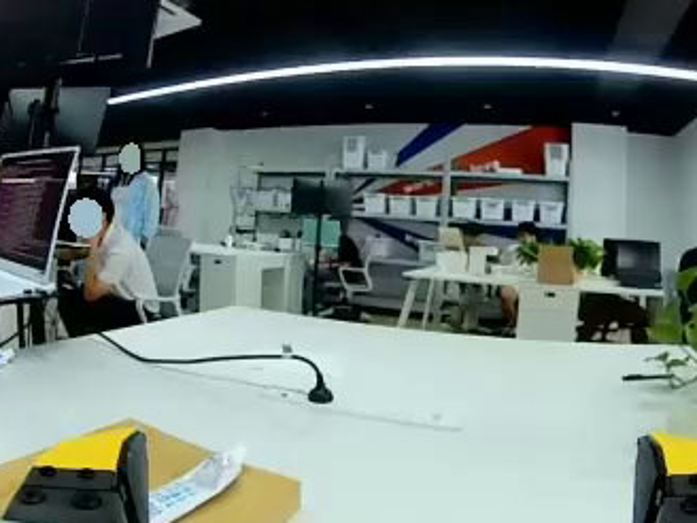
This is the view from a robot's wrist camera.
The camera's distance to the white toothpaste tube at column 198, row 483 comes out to 0.31m.
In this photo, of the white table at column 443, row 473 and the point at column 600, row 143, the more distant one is the point at column 600, row 143.
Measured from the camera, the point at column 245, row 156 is 5.72m away.
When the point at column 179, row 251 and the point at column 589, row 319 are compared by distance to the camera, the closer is the point at column 179, row 251.
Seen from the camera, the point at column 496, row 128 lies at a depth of 4.94m.
